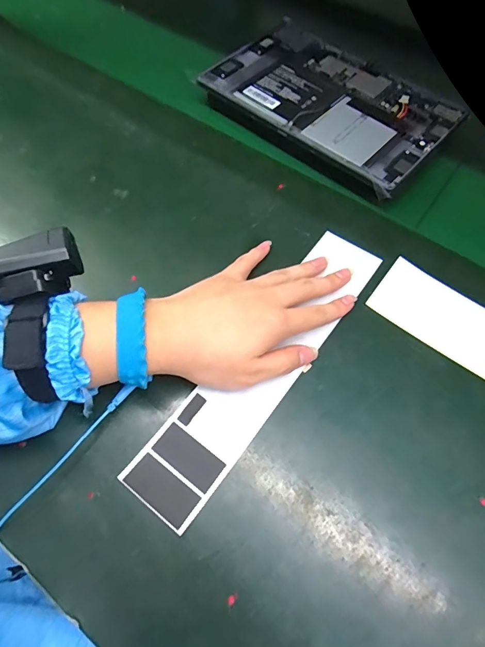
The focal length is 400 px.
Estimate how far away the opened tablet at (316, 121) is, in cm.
43.6
